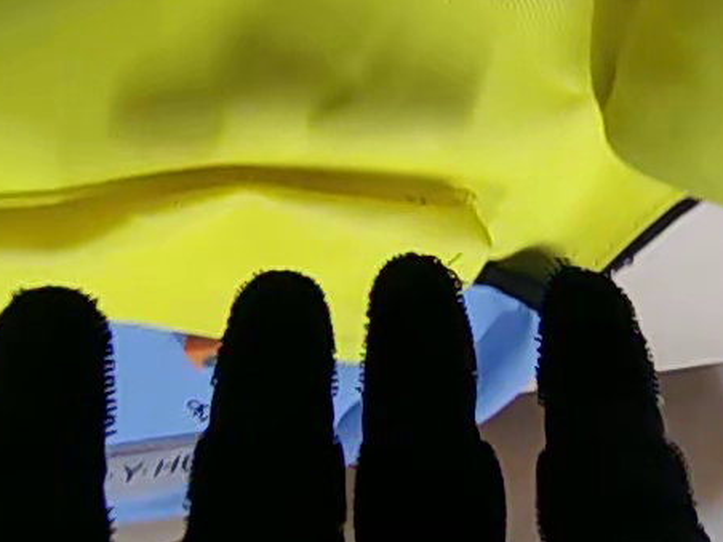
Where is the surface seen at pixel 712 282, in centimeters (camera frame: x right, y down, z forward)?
(17.6, 0.6, 42.6)

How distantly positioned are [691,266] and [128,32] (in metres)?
0.299

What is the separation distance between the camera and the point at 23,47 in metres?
0.165

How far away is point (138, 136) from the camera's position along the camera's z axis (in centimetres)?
19.3

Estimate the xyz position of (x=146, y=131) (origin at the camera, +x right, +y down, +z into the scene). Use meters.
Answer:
(-0.045, -0.030, 0.193)

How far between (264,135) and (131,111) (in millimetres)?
29

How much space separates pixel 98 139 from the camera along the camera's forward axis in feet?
0.630

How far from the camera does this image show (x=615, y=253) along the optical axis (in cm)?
26.6

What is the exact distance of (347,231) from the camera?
21.3cm

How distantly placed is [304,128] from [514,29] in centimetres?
5.3

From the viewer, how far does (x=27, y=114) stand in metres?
0.181

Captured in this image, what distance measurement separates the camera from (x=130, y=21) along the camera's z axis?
0.536 feet

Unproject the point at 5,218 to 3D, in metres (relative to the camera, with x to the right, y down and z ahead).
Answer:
(-0.077, -0.013, 0.204)

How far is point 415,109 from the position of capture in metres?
0.206

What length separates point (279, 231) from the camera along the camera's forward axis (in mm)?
214
